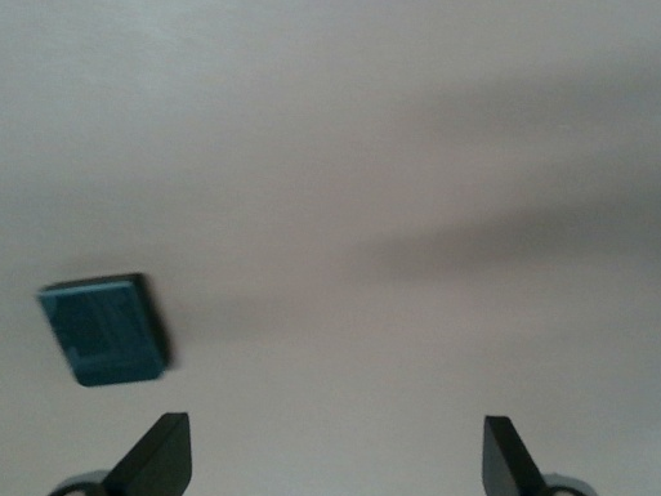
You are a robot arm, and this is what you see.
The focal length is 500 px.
(1) How much jaw opening does the phone require, in mm?
Solution: 78 mm.
(2) How far does the phone lie from the point of view of this shot, in mm?
Solution: 361 mm.
